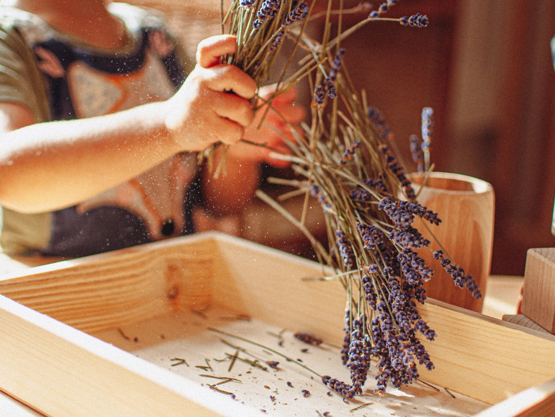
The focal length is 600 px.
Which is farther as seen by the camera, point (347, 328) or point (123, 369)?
point (347, 328)

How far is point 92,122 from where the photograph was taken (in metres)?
0.58

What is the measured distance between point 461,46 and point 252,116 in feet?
8.46

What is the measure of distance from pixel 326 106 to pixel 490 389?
310mm

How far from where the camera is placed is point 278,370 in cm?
57

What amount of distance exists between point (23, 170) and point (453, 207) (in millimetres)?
430

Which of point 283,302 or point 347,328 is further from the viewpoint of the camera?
point 283,302

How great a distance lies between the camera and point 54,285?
1.97 ft

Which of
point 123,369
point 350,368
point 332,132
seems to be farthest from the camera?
point 332,132

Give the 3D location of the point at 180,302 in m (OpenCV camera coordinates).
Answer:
(-0.12, 0.11, 0.70)

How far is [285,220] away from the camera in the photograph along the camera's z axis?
1236 mm

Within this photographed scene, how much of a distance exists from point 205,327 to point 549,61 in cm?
232

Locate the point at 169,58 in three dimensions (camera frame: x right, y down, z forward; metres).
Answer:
(-0.12, -0.17, 0.67)

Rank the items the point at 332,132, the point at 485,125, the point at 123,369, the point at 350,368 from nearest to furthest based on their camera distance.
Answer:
the point at 123,369
the point at 350,368
the point at 332,132
the point at 485,125

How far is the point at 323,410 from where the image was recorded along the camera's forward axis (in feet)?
1.62

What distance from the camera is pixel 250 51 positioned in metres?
0.52

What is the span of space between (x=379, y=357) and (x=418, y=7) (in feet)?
5.80

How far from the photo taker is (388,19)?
0.54m

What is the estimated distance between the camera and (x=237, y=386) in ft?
1.73

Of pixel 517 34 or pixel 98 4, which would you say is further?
pixel 517 34

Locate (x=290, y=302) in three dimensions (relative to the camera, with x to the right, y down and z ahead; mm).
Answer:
(14, 106, 669)

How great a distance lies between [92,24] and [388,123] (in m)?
1.45

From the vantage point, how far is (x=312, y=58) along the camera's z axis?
579mm
